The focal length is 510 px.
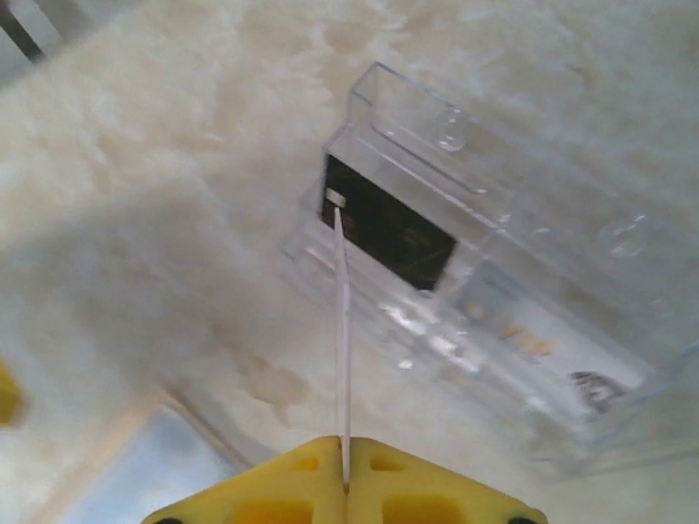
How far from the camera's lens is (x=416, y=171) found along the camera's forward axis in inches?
13.93

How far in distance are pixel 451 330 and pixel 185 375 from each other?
16.2 centimetres

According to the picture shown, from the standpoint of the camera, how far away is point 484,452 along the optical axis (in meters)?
0.279

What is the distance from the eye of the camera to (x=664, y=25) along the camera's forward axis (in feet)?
1.280

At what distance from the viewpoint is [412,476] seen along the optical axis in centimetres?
7.4

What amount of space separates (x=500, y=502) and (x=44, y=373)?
327 mm

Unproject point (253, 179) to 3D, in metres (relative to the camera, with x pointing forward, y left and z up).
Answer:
(0.360, 0.068, 0.058)

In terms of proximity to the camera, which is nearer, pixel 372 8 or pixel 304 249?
pixel 304 249

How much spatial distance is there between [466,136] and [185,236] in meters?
0.207

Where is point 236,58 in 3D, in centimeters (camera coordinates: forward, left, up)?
(40.6, 9.0, 16.2)

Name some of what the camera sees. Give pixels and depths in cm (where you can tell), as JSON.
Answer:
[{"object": "black credit card", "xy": [391, 229], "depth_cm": 26.6}, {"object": "pale credit card", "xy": [342, 333]}, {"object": "clear tray", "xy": [436, 113]}]

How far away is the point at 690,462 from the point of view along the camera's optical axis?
270 mm

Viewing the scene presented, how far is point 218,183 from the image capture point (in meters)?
0.361

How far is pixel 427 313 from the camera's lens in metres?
0.313

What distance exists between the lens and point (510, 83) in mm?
378

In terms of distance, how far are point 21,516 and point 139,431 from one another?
3.10 inches

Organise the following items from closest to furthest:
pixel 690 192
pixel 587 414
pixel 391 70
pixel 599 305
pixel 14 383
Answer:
pixel 14 383 < pixel 587 414 < pixel 599 305 < pixel 690 192 < pixel 391 70

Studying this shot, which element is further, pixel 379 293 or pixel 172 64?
pixel 172 64
